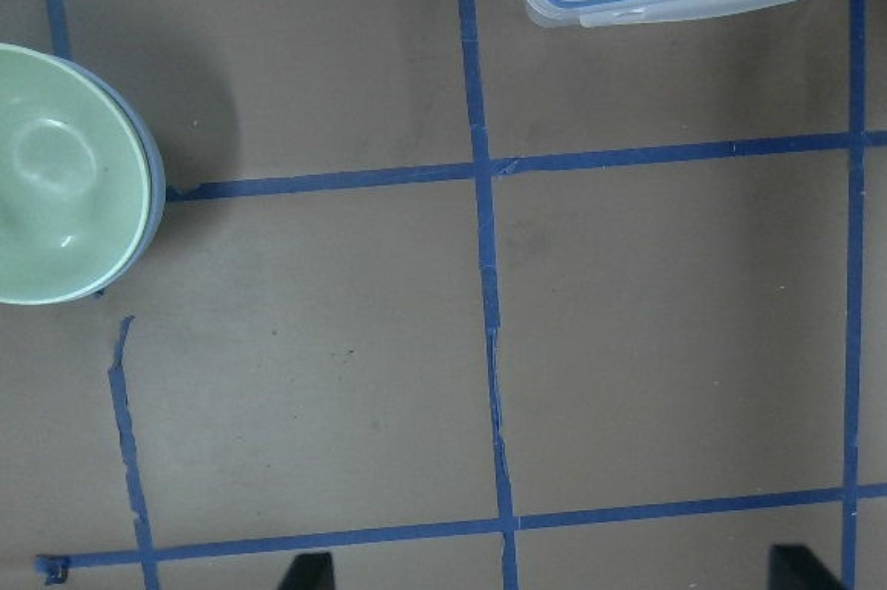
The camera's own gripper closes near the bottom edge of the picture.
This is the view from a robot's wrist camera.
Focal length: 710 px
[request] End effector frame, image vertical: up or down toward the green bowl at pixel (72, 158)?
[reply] Up from the camera's view.
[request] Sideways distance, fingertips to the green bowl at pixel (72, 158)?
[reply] Should be 10.5 in to the left.
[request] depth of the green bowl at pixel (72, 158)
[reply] I'd estimate 16.8 in.
